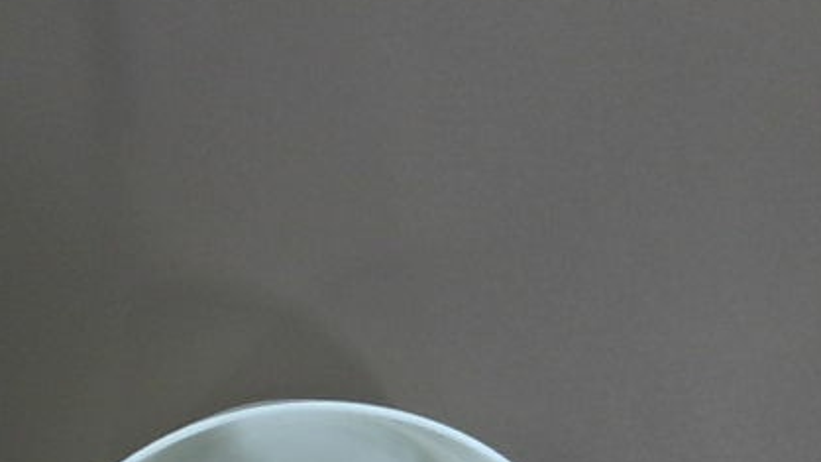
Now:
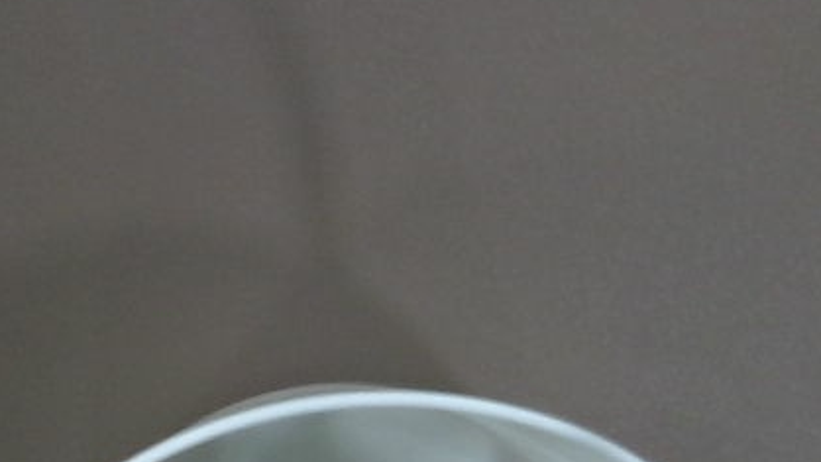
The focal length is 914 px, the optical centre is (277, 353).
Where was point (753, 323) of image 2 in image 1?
[601, 374]
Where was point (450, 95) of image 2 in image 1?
[391, 200]
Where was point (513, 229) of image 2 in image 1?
[431, 296]
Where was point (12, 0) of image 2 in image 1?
[85, 116]
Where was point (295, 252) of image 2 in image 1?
[275, 304]
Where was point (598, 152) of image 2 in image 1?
[493, 246]
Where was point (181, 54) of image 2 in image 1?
[202, 160]
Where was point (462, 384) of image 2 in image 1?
[390, 407]
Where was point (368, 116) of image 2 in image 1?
[332, 211]
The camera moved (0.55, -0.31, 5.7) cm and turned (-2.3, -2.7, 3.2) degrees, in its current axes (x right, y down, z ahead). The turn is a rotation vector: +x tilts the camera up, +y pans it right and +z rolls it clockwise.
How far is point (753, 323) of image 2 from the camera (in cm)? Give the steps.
Match in image 1: (601, 374)
Lens distortion: small
Corrected for the turn = (601, 374) rotated by (2.3, 2.7, -3.2) degrees = (650, 318)
Parallax in x = 650 - 753 = -103 px
Pixels from centre = 650 - 277 = 373 px
Depth = (focal length × move right - pixels from centre × move ahead) / parallax = (914 × 0.55 - 373 × 5.7) / (-103) = (502.7 - 2126.1) / (-103) = -1623.4 / (-103) = 15.8 cm
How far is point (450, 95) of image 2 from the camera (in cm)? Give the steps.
Match in image 1: (391, 200)
Lens distortion: small
Corrected for the turn = (391, 200) rotated by (2.3, 2.7, -3.2) degrees = (426, 153)
Parallax in y = 153 - 95 = 58 px
Pixels from centre = 153 - 353 = -200 px
Depth = (focal length × move down - pixels from centre × move ahead) / parallax = (914 × (-0.31) - (-200) × 5.7) / 58 = (-283.34 - (-1140)) / 58 = 856.66 / 58 = 14.8 cm
